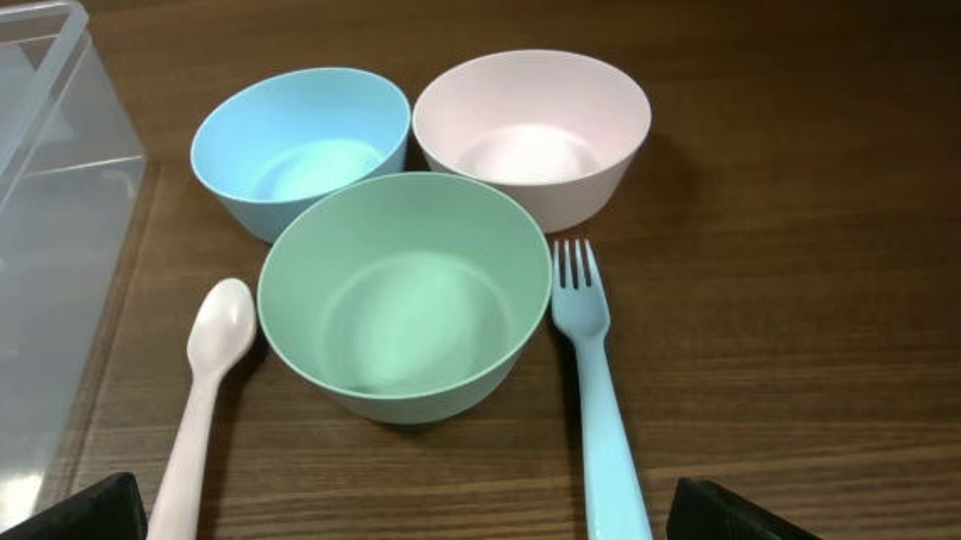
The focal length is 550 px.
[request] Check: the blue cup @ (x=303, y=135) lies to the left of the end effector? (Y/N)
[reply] Y
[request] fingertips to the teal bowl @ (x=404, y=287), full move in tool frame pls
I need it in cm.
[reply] left by 0.9 cm; down by 3.9 cm; forward by 18.5 cm
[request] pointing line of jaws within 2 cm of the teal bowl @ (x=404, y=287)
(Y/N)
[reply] N
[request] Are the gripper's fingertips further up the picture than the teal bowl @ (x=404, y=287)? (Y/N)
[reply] N
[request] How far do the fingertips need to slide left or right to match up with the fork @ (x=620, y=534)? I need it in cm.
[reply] right by 6.9 cm
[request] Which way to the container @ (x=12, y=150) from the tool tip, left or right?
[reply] left
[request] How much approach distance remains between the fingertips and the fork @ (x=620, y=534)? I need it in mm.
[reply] ~68 mm
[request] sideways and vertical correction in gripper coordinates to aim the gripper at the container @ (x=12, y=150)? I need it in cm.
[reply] left by 17.0 cm; up by 3.4 cm
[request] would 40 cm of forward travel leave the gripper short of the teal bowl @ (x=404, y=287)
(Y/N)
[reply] N
